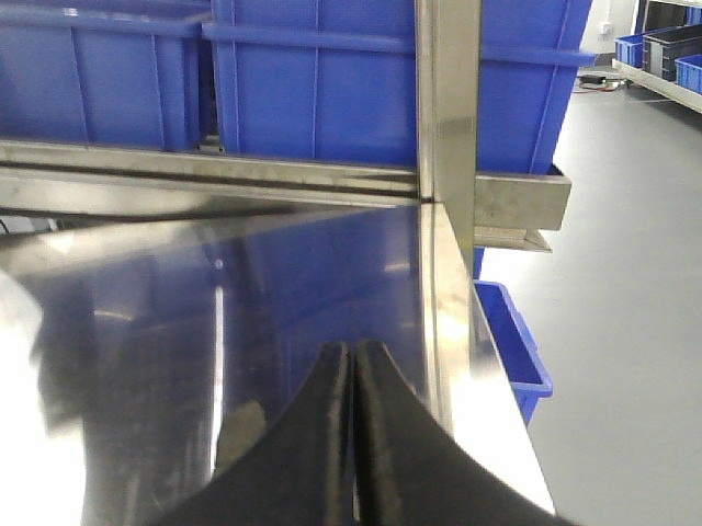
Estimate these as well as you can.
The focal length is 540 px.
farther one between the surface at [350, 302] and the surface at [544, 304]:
The surface at [544, 304].
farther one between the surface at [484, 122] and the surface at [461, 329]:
The surface at [484, 122].
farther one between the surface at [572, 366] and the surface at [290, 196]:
The surface at [572, 366].
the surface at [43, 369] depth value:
40.2 centimeters.
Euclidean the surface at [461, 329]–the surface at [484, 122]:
36.5 centimeters.
